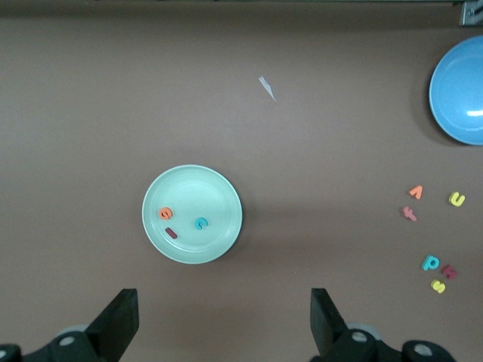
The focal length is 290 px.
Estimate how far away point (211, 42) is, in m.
0.564
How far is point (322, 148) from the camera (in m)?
0.577
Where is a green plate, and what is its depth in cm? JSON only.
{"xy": [195, 191], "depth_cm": 58.8}
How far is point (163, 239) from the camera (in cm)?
59.3
